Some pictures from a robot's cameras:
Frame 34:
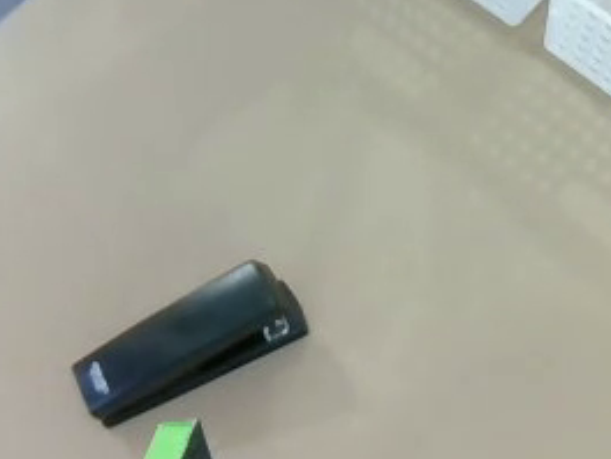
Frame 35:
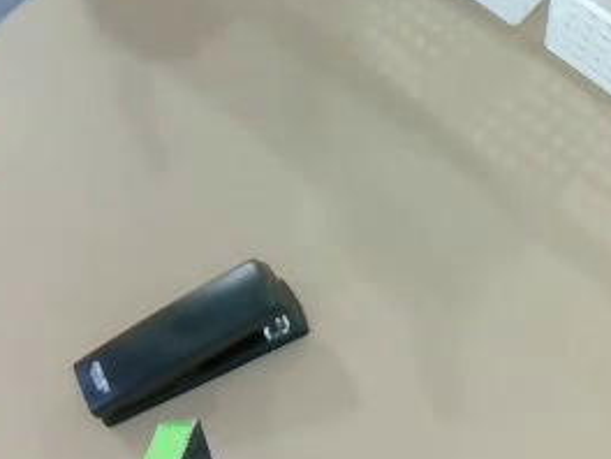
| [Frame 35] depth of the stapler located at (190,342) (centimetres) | 40 |
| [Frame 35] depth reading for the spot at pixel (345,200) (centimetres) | 47 |
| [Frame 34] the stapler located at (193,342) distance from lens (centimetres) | 40 |
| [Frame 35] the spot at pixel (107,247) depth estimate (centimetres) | 47 |
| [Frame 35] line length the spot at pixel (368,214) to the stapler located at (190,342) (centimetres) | 13 |
